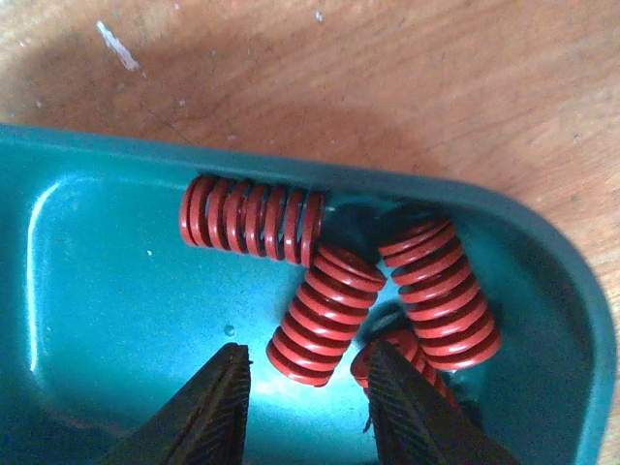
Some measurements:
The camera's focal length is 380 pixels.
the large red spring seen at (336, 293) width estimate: 27 mm
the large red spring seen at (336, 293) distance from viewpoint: 138 mm
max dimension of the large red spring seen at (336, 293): 54 mm
